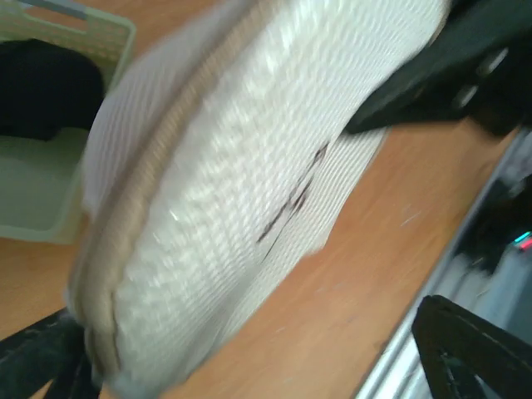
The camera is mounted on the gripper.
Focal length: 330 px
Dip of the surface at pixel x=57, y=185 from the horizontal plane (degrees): 1
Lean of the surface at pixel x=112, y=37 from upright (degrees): 12
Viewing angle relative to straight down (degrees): 26
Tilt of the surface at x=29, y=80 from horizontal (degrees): 1
